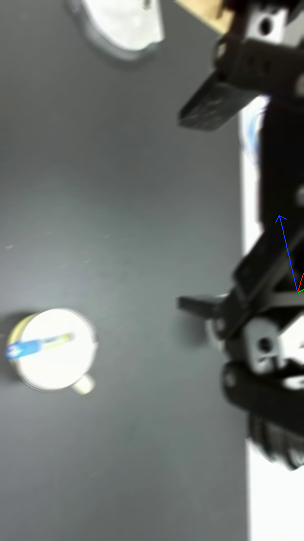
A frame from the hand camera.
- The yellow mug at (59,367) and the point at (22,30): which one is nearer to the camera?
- Closer: the yellow mug at (59,367)
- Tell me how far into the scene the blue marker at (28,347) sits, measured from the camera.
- 33.0 centimetres.
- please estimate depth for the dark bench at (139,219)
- 55.9 centimetres or so.
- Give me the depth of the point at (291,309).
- It's roughly 10.5 centimetres from the lens.
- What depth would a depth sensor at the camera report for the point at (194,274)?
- Somewhere near 61.0 centimetres.
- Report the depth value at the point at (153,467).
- I'd estimate 50.8 centimetres.
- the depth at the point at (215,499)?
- I'd estimate 56.7 centimetres.
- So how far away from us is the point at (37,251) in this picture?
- Maybe 45.5 centimetres.
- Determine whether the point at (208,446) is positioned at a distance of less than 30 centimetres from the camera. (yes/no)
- no
